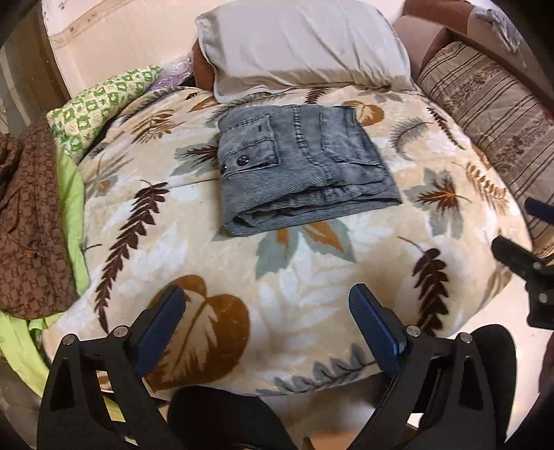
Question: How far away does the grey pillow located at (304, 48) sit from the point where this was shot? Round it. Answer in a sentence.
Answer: The estimated depth of the grey pillow located at (304, 48) from the camera is 0.40 m.

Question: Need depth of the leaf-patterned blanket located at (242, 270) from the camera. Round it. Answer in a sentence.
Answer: The camera sees the leaf-patterned blanket located at (242, 270) at a depth of 0.21 m.

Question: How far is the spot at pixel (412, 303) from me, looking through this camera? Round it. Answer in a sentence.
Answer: Relative to the camera, the spot at pixel (412, 303) sits at a depth of 0.18 m.

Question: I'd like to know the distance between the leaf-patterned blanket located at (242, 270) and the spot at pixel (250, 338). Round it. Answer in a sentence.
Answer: A straight line from the leaf-patterned blanket located at (242, 270) to the spot at pixel (250, 338) would be 0.07 m long.

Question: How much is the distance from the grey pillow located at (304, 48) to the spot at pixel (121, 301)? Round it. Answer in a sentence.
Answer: Taking depth into account, the grey pillow located at (304, 48) and the spot at pixel (121, 301) are 0.64 m apart.

